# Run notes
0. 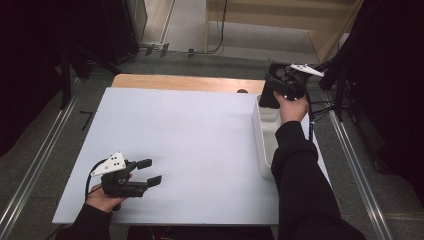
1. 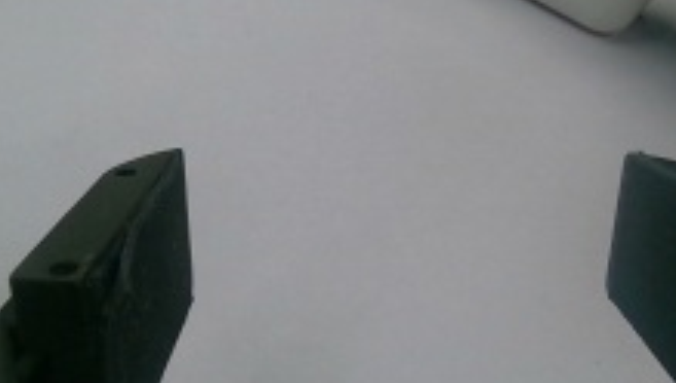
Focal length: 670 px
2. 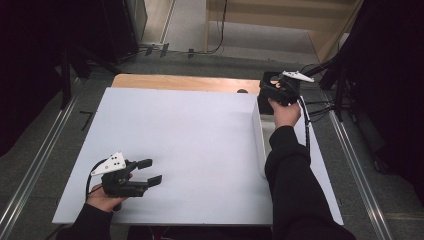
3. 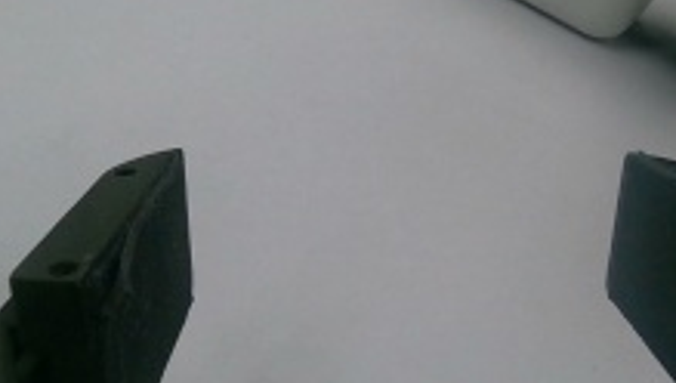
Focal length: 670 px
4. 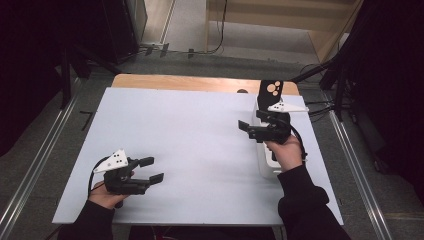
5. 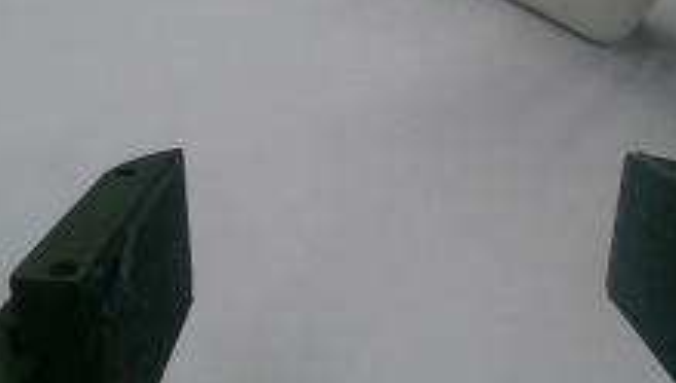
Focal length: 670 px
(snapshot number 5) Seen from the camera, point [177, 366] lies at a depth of 168 mm.
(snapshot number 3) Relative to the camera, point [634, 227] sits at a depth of 103 mm.
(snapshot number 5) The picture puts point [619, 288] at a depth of 113 mm.
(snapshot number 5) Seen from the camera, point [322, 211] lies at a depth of 222 mm.
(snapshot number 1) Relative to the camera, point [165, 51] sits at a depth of 263 mm.
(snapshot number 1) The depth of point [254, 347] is 177 mm.
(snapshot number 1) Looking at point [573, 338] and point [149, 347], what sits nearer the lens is point [149, 347].
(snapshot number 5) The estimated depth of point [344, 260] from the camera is 209 mm.
